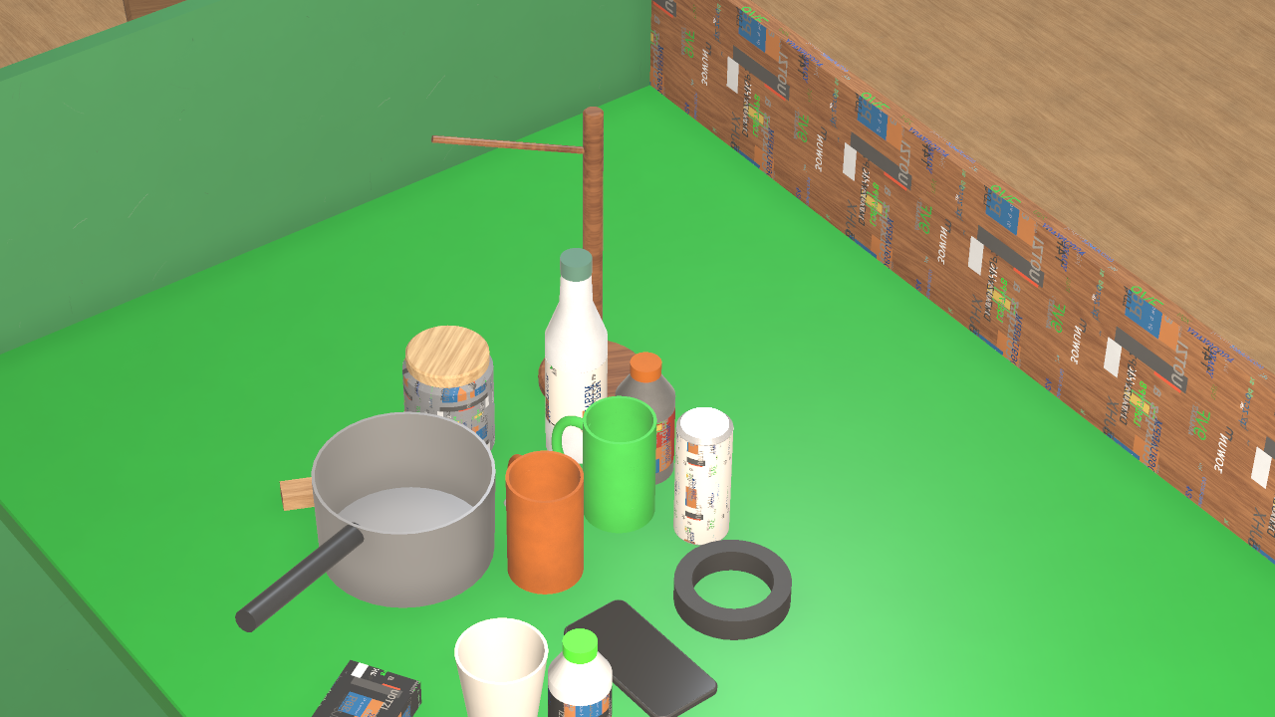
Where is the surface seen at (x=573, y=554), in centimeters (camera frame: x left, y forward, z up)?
(5.9, 277.6, -18.1)

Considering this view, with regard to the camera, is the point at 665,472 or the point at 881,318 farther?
the point at 881,318

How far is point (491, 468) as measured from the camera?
2792 millimetres

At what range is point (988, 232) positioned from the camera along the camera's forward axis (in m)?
3.01

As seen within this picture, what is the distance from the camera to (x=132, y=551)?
2831 mm

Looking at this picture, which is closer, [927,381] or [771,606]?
[771,606]

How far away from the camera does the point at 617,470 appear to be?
2.81 metres

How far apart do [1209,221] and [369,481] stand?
201.6 cm

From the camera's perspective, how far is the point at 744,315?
3116mm

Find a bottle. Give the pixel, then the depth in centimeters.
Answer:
(574, 352), 284.5 centimeters

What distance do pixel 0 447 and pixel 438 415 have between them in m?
0.45

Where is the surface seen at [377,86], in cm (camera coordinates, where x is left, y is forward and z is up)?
(27.5, 317.5, 28.8)

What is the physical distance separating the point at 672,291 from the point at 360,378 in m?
0.35

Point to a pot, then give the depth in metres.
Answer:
(395,515), 2.868 metres

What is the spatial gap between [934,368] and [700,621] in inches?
17.83

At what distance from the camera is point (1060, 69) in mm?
4835

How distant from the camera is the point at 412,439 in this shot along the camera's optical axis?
2862 mm

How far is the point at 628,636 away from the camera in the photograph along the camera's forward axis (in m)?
2.74
